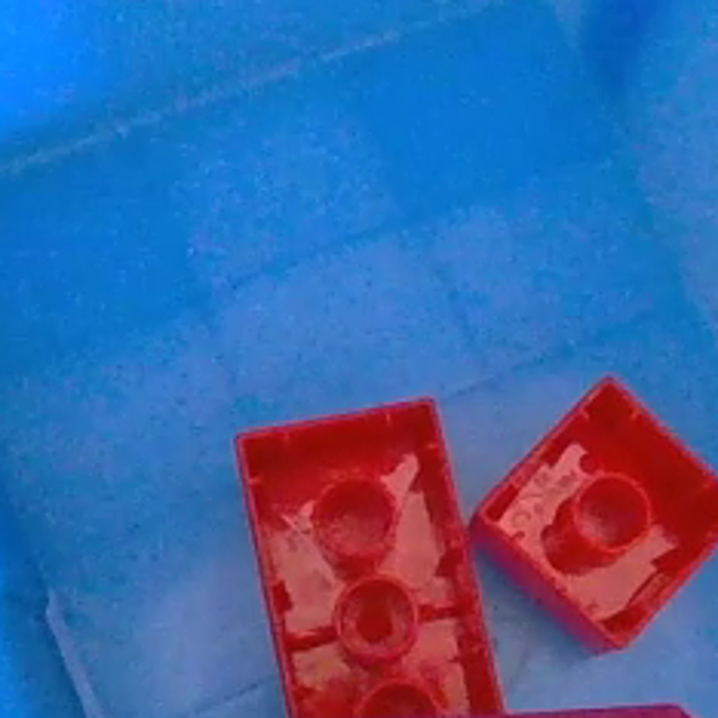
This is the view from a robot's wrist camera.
[INFO] measured depth of the red lego located at (612,513) (inches): 8
